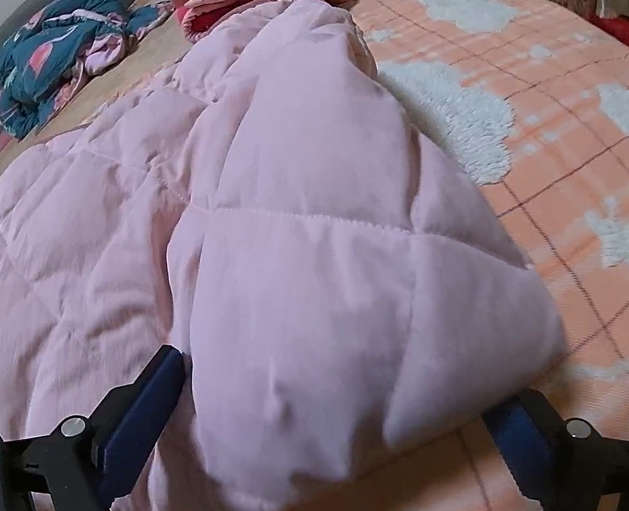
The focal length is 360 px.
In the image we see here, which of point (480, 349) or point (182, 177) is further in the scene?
point (182, 177)

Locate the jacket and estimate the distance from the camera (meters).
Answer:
(304, 291), 0.075 meters

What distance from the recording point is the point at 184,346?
0.102 meters

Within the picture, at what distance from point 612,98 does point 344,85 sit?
0.737 ft

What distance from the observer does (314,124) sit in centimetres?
9.5

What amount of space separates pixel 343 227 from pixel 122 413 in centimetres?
6.9

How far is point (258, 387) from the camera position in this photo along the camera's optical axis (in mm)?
74

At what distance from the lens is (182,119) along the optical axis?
160 millimetres

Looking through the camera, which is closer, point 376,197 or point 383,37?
point 376,197

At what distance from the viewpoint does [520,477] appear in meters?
0.064

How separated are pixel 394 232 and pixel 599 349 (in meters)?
0.118

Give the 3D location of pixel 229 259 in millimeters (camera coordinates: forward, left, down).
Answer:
(92, 22, 1)

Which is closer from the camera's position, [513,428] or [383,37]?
[513,428]

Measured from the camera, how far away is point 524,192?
16.5 cm

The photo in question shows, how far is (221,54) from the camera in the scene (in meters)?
0.186

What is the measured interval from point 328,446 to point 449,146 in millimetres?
186

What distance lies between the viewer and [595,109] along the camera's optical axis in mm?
174

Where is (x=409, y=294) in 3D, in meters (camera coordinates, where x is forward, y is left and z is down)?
(0.068, -0.018, 0.008)
